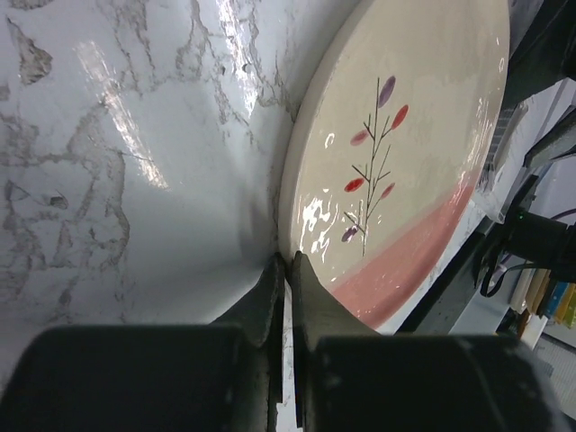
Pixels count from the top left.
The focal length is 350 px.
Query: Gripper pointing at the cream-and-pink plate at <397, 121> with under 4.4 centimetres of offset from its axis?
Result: No.
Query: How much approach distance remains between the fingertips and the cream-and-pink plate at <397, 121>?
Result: 0.063 metres.
